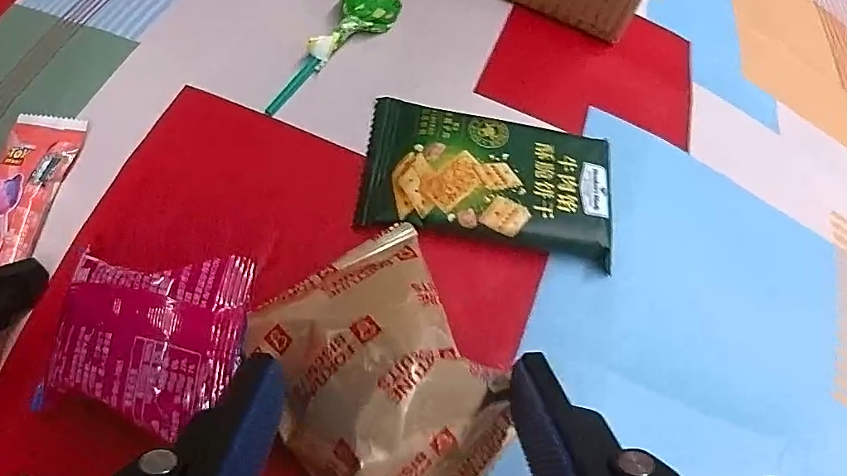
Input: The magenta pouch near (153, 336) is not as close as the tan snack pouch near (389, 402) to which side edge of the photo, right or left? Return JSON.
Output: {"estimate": "right"}
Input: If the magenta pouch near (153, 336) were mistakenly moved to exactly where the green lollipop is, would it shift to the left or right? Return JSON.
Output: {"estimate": "right"}
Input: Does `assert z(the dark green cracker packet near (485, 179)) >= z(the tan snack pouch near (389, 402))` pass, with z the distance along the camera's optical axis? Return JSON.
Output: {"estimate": "yes"}
